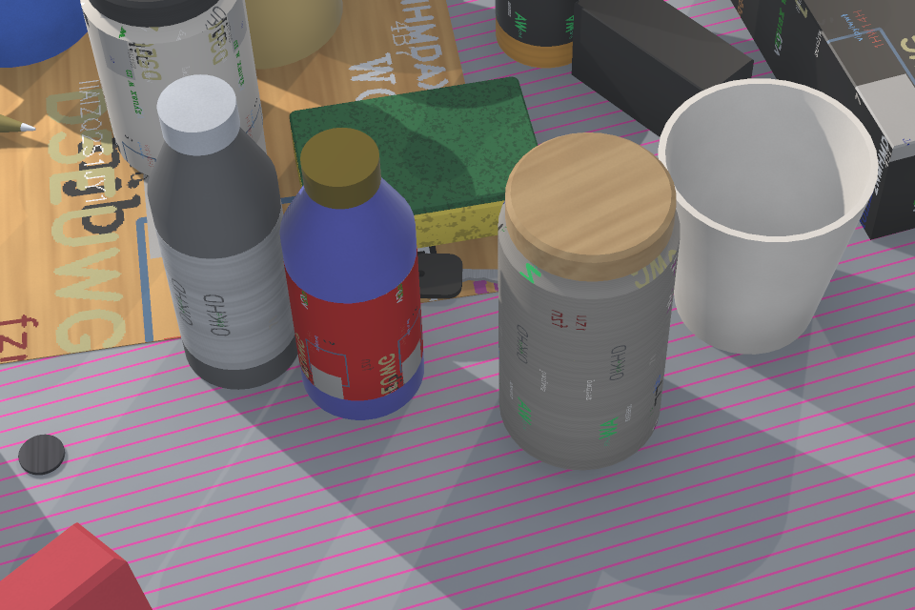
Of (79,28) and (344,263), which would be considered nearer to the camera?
(344,263)

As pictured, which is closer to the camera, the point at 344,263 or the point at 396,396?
the point at 344,263

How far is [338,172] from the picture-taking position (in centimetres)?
69.9

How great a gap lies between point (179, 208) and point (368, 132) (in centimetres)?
15.7

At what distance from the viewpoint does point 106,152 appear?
89.4 centimetres

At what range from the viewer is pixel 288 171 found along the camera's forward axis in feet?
2.90

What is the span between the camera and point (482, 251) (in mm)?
853

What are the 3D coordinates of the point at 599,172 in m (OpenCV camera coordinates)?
(0.053, -0.049, 0.691)

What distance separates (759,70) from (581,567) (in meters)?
0.29

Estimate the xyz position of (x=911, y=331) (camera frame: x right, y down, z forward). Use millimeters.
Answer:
(201, 12, 821)

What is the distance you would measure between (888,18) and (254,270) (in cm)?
31.8

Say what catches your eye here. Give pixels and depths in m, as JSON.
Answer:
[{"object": "cup", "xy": [765, 188], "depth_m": 0.823}, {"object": "block", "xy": [649, 57], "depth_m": 0.860}]

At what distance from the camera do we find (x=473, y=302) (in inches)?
32.90

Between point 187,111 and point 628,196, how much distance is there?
16.9 cm

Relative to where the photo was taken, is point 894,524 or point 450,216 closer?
point 894,524

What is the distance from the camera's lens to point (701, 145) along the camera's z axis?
31.40 inches

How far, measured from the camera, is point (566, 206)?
0.68m

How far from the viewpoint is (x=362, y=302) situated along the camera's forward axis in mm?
733
